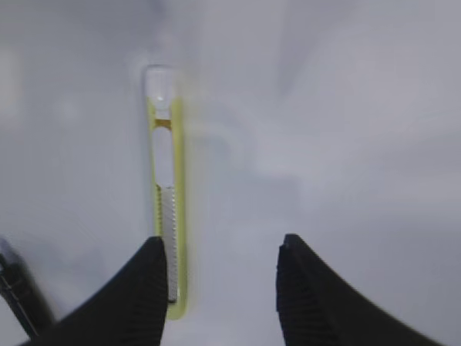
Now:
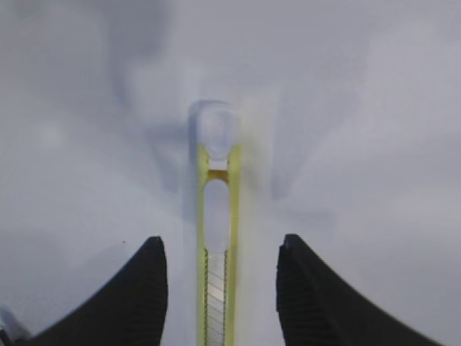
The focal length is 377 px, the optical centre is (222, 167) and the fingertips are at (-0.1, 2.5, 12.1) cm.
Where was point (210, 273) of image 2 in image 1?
[163, 205]
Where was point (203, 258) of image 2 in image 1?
[155, 193]
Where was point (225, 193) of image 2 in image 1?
[169, 138]
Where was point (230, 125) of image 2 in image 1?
[169, 83]
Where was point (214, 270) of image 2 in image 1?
[166, 202]
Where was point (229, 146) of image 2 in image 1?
[170, 100]
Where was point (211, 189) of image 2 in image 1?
[158, 134]
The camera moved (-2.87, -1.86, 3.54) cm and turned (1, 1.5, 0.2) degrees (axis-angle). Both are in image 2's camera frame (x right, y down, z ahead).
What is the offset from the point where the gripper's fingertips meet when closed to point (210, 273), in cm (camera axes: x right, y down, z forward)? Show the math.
In image 1: (163, 205)
Lens distortion: small
With the camera's turn undone = (163, 205) rotated by (-1, -1.5, -0.2) degrees = (153, 212)
Disparity in y = 212 - 273 = -61 px
Pixels from centre = 212 - 167 = 45 px
Depth = (focal length * move down - pixels from centre * move ahead) / disparity = (377 * (-1.86) - 45 * 3.54) / (-61) = (-701.22 - 159.3) / (-61) = -860.52 / (-61) = 14.1 cm
Right of the camera = (x - centre x) * depth / focal length = (210 - 222) * 14.1 / 377 = -0.4 cm
Down from the camera = (y - centre y) * depth / focal length = (273 - 167) * 14.1 / 377 = 4.0 cm
From the fingertips = (right, down, depth) - fingertips = (-0.4, 4.0, 14.1) - (-0.1, 2.5, 12.1) = (-0.3, 1.5, 2.0) cm
Would the fingertips close on that exact spot? no
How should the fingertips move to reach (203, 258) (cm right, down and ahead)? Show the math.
In image 1: (155, 193)
Lens distortion: small
With the camera's turn undone = (155, 193) rotated by (-1, -1.5, -0.2) degrees = (145, 200)
Disparity in x = 145 - 203 = -58 px
Pixels from centre = 145 - 222 = -77 px
Depth = (focal length * move right - pixels from centre * move ahead) / disparity = (377 * (-2.87) - (-77) * 3.54) / (-58) = (-1081.99 - (-272.58)) / (-58) = -809.41 / (-58) = 14.0 cm
Right of the camera = (x - centre x) * depth / focal length = (203 - 222) * 14.0 / 377 = -0.7 cm
Down from the camera = (y - centre y) * depth / focal length = (258 - 167) * 14.0 / 377 = 3.4 cm
From the fingertips = (right, down, depth) - fingertips = (-0.7, 3.4, 14.0) - (-0.1, 2.5, 12.1) = (-0.6, 0.9, 1.9) cm
Would the fingertips close on that exact spot? maybe
